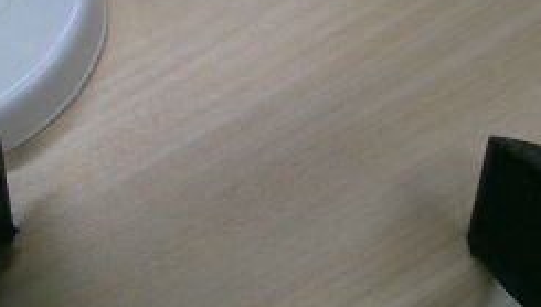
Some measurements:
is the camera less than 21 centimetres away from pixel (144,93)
yes
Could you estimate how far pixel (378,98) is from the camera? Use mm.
117 millimetres
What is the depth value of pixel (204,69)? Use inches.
4.5 inches
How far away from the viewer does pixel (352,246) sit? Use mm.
102 millimetres
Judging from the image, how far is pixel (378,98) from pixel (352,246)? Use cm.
3.6 centimetres
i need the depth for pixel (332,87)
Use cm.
11.7 centimetres
